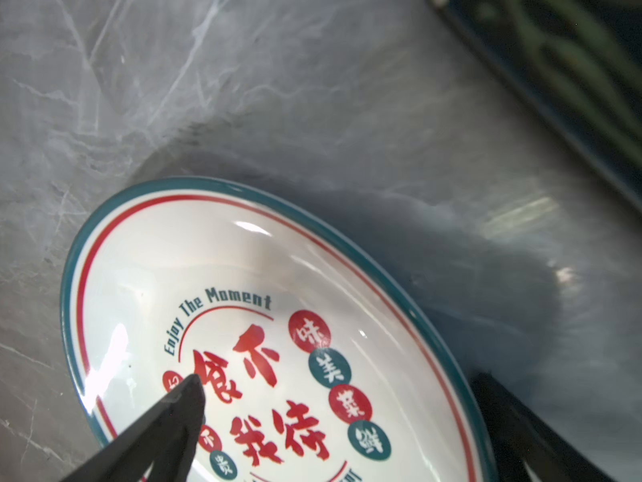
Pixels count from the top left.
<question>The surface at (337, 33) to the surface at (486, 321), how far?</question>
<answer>Approximately 9.9 cm</answer>
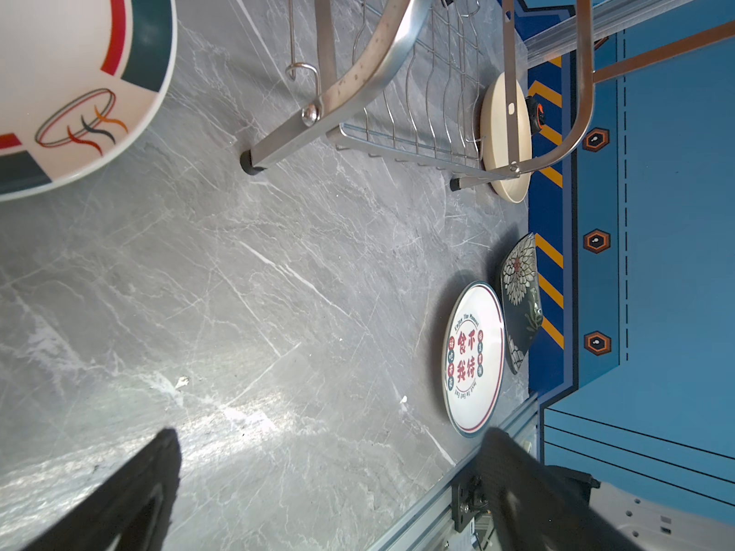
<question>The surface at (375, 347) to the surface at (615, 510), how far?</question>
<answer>Approximately 34.0 cm</answer>
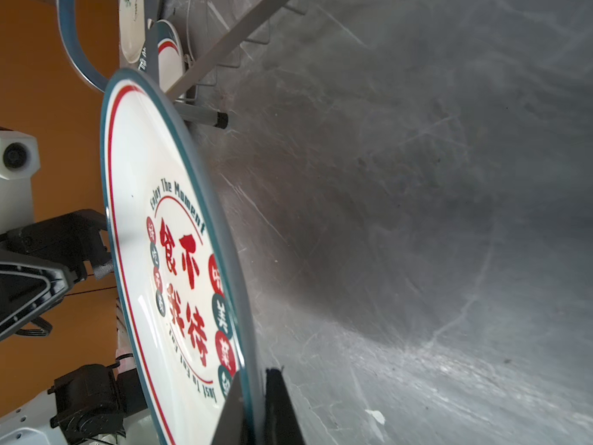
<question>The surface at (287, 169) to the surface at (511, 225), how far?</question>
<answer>Approximately 15.4 cm</answer>
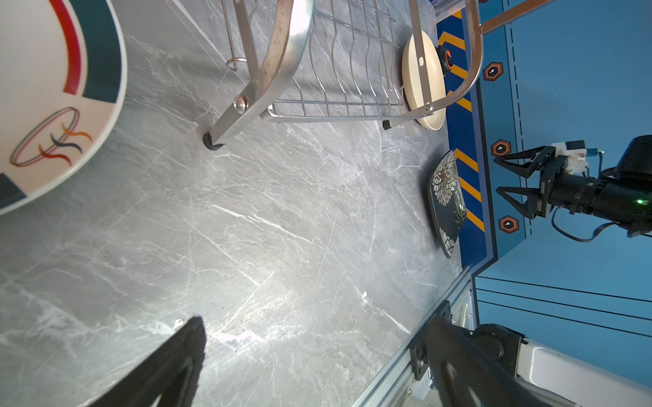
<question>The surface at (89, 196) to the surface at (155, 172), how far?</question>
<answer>Approximately 4.0 cm</answer>
